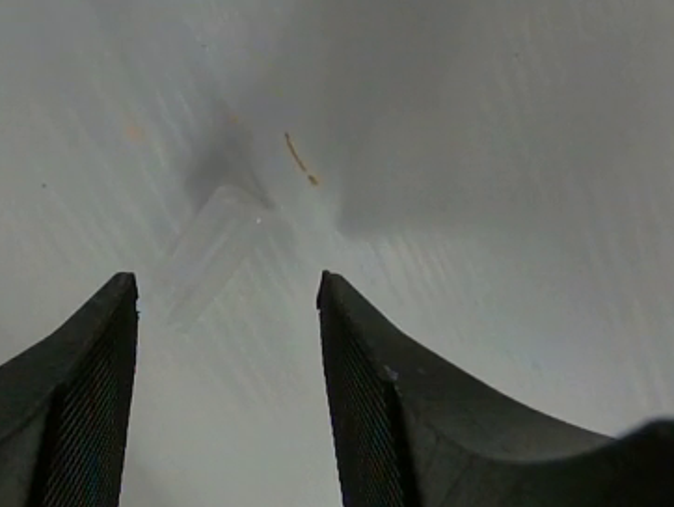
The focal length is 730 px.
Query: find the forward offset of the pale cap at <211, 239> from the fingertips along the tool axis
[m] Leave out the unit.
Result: 0.022
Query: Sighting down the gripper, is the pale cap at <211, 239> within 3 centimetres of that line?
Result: Yes.
